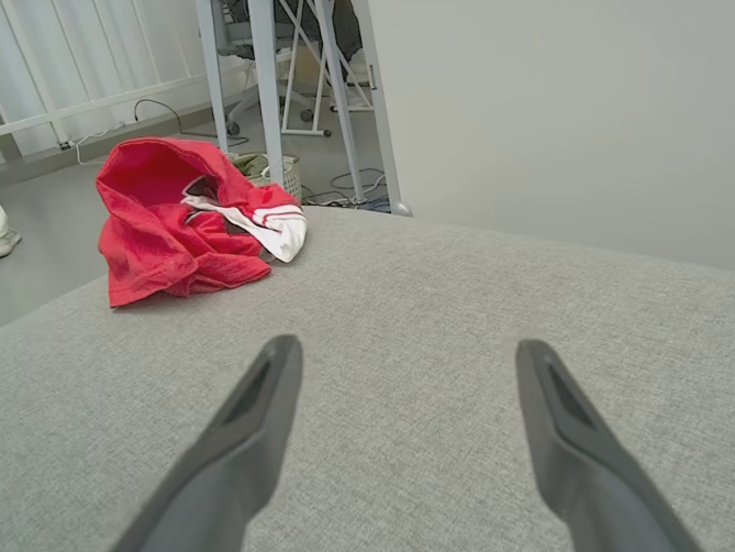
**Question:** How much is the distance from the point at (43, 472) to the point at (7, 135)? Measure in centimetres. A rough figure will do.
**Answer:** 283 centimetres

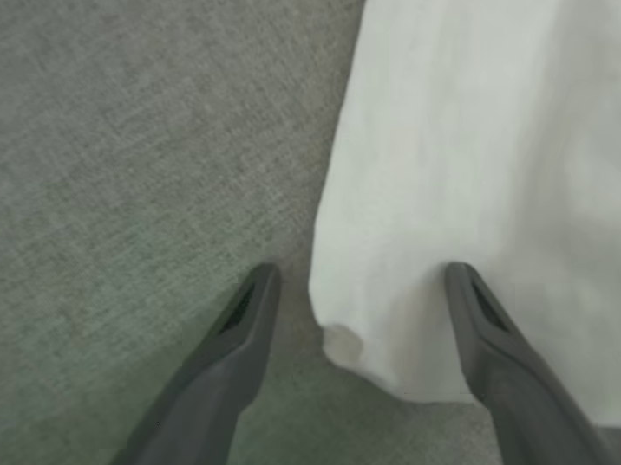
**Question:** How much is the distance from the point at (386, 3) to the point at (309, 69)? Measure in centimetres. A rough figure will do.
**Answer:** 2 centimetres

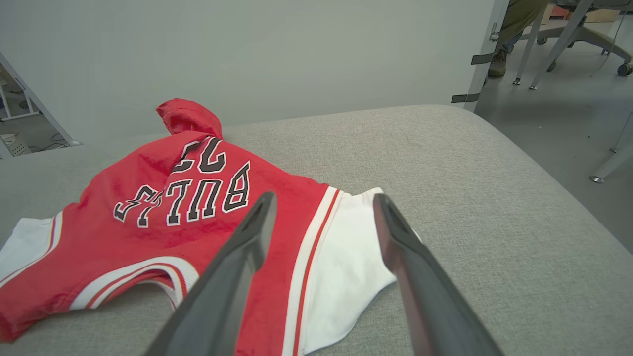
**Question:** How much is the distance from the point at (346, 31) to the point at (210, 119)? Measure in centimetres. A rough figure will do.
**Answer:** 35 centimetres

